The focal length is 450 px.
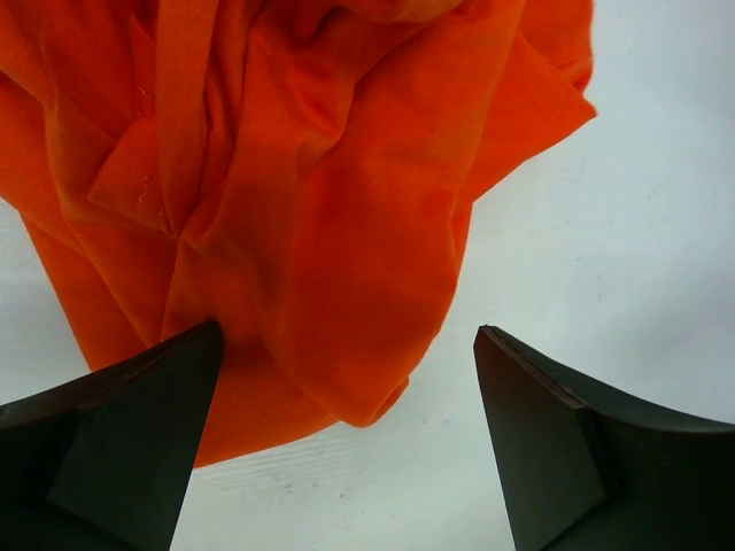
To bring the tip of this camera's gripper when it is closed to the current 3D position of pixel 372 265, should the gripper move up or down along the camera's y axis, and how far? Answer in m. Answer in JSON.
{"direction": "up", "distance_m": 0.022}

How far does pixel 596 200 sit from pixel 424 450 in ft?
0.568

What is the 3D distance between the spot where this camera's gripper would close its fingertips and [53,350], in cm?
9.9

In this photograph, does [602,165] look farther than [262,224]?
Yes

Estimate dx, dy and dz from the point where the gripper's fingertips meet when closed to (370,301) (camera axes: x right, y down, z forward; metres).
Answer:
(0.008, -0.011, 0.002)

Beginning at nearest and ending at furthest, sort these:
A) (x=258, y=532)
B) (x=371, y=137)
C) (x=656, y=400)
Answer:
(x=371, y=137), (x=258, y=532), (x=656, y=400)

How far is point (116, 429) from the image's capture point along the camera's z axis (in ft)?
0.289

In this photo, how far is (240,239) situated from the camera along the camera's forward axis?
0.115m

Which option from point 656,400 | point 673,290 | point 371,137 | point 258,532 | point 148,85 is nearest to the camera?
point 148,85

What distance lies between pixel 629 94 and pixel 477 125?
5.43 inches

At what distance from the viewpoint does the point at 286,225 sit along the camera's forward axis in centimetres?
12.0

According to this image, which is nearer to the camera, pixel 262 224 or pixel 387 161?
pixel 262 224

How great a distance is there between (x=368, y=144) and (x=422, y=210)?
0.097 ft

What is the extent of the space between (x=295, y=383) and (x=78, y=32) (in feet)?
0.368

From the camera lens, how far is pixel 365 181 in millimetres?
138

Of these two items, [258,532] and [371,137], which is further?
[258,532]

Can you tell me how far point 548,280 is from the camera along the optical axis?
0.840 ft

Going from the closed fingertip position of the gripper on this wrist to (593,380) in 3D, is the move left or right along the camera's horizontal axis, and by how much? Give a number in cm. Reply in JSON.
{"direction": "right", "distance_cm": 5.4}

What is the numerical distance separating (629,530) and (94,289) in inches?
5.99

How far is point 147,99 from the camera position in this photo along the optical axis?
0.114 meters

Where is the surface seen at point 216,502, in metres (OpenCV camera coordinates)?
(-0.067, 0.101, 0.205)

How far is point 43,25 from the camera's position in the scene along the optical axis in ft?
0.304

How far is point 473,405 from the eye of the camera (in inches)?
10.47

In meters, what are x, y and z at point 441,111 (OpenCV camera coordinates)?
(0.025, -0.053, 0.139)

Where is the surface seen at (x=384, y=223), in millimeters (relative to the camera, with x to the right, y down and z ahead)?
(7, -19, 144)

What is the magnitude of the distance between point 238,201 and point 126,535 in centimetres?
7.7

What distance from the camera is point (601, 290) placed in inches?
11.22
